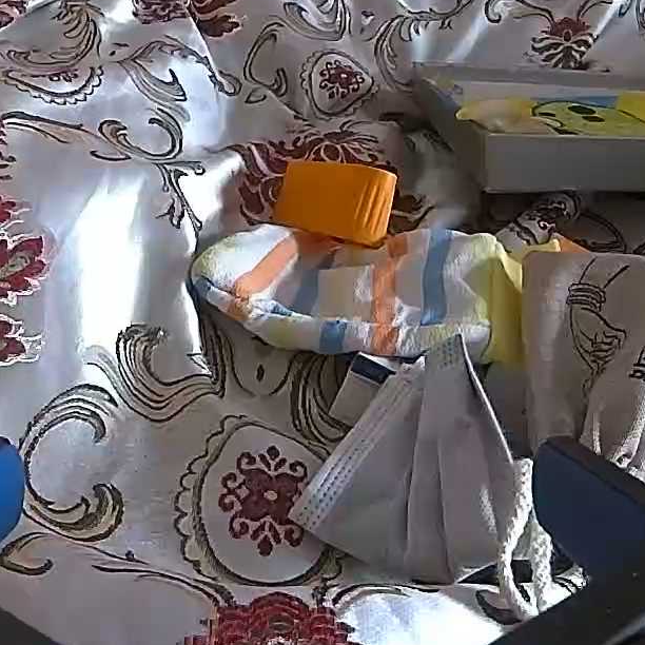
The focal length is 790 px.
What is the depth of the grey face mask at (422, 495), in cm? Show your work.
Actual size ≈ 6.8 cm
Edges: (371, 563), (491, 406)
Apparent size = √((491 - 371)² + (563 - 406)²) = 198 px
Distance = focal length × actual size / apparent size = 790 × 6.8 / 198 = 27.1 cm
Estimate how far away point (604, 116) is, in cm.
65.8
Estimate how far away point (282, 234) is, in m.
0.42
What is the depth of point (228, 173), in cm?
46.8
